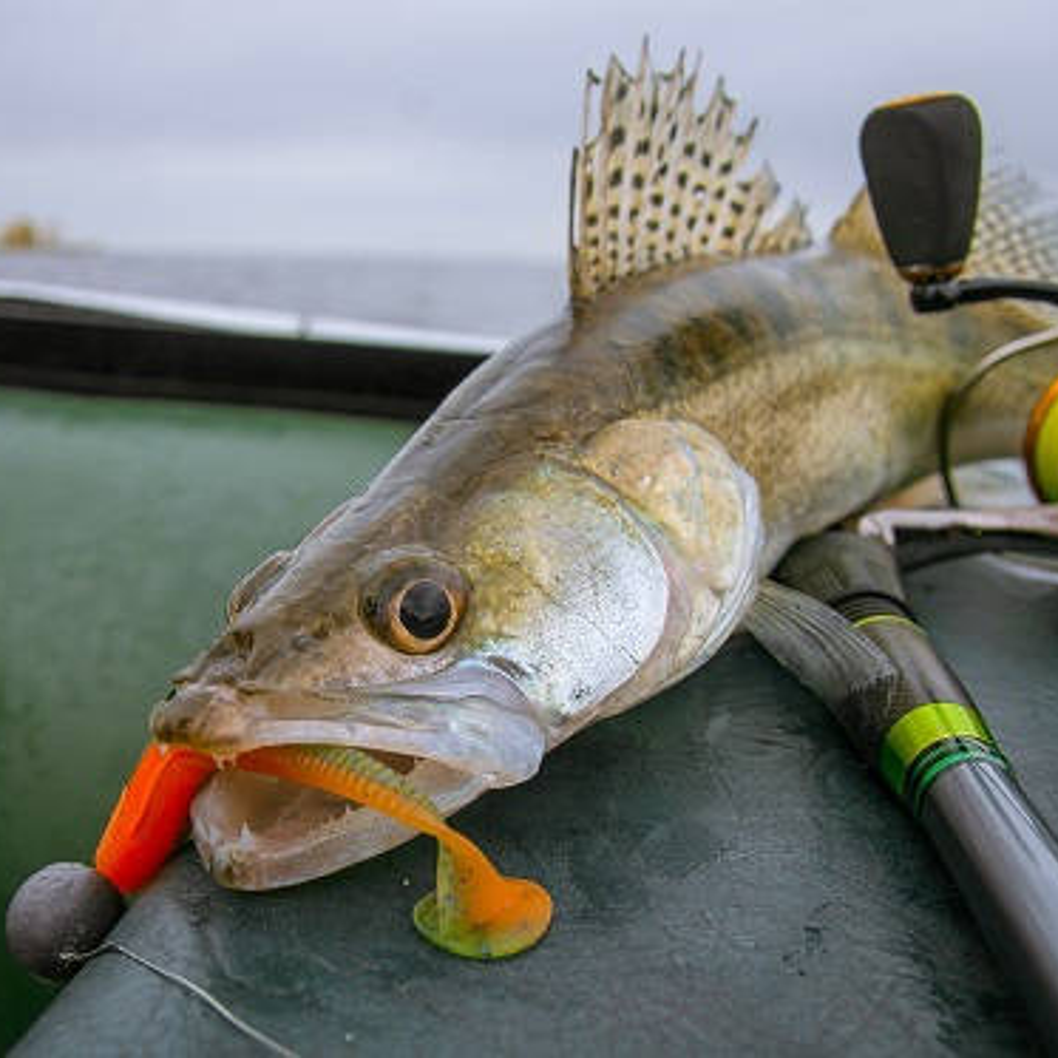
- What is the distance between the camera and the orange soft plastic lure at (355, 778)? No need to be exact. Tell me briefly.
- Estimated at 24 centimeters.
